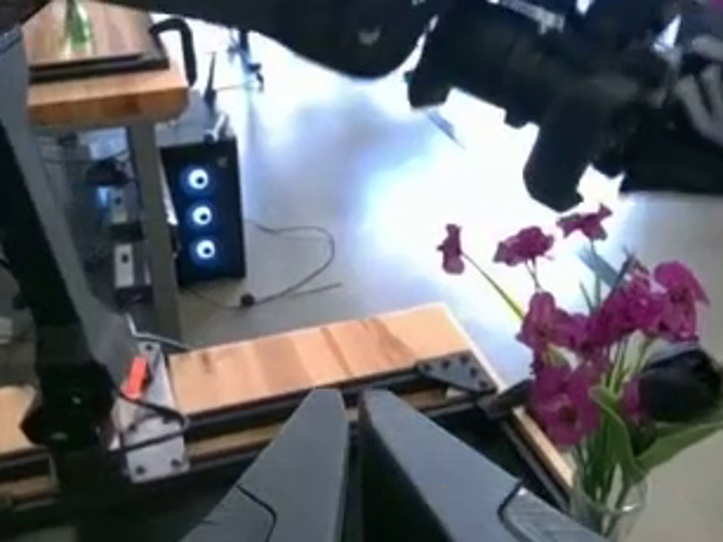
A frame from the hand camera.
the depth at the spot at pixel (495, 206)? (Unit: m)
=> 2.843 meters.
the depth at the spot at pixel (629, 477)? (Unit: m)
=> 0.442 meters.
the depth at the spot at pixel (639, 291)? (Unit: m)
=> 0.378 meters.
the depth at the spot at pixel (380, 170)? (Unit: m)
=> 3.089 meters.
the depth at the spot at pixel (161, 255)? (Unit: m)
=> 1.676 meters.
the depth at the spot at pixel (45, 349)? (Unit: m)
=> 0.560 meters.
